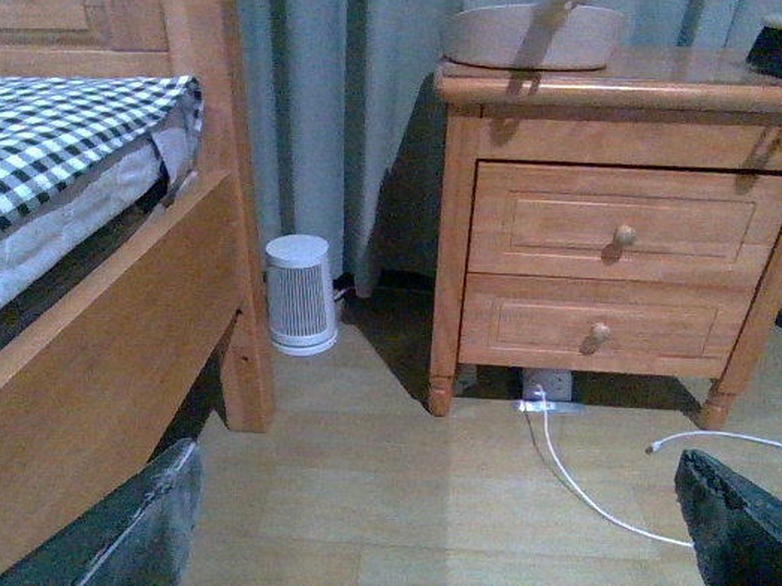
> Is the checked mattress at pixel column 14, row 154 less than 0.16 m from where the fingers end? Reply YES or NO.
NO
